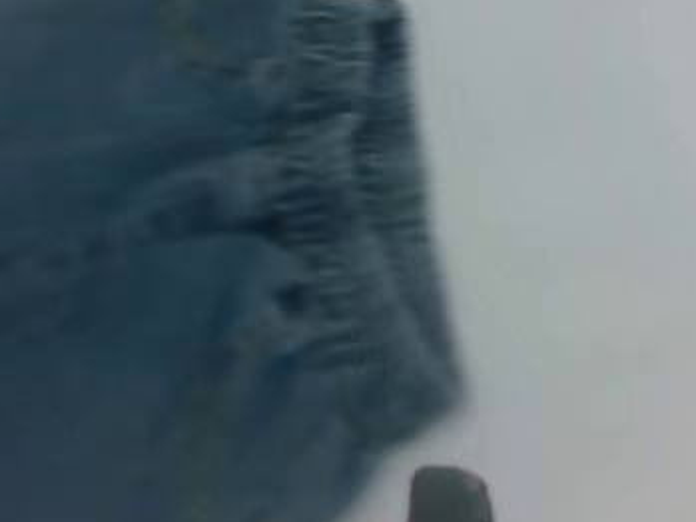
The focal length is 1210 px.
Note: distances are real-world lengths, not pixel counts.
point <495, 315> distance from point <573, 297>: 0.034 m.
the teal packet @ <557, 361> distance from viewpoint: Not found.
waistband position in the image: <363, 196>
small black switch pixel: Not in this picture.
